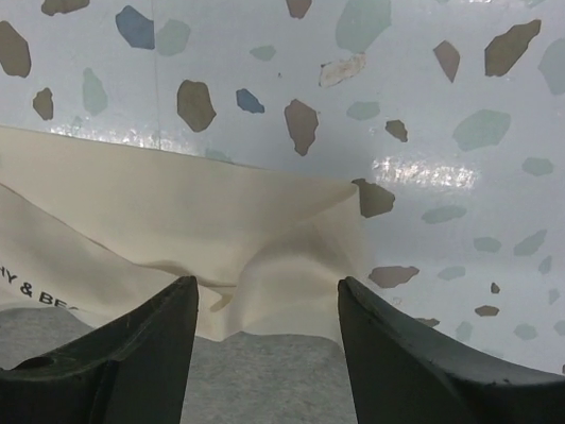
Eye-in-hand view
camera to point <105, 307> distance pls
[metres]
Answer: The distance between the lens and point <105, 307> is 0.18 metres.
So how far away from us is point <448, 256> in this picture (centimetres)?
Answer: The range from the camera to point <448, 256> is 18 centimetres.
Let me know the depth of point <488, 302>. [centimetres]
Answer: Seen from the camera, point <488, 302> lies at a depth of 19 centimetres.
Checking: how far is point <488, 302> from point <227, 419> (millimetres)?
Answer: Between point <488, 302> and point <227, 419>, the distance is 152 millimetres.
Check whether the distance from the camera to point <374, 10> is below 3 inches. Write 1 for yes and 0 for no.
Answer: 0
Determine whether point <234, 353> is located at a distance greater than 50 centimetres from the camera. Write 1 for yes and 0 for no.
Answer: 0
